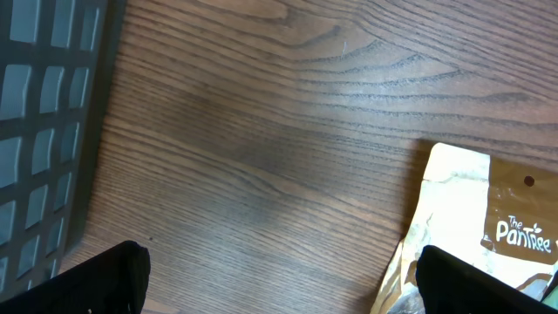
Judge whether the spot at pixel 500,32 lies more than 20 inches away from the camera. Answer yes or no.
no
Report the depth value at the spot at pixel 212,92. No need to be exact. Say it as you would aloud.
nine inches
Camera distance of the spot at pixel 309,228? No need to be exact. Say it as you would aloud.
ten inches
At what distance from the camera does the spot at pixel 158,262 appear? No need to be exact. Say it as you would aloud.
ten inches
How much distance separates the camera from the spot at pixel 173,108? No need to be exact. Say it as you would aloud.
nine inches
